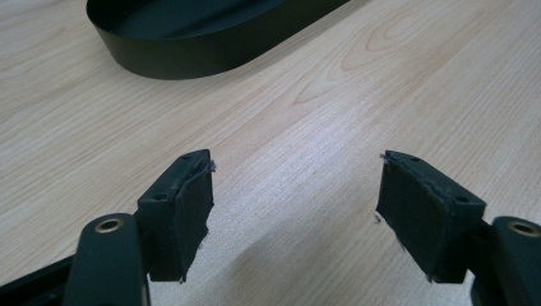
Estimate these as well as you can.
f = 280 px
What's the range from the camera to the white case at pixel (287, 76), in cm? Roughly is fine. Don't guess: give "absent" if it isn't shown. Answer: absent
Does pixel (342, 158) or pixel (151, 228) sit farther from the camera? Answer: Pixel (342, 158).
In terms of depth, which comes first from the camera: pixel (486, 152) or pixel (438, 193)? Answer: Pixel (438, 193).
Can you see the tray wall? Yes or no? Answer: Yes.
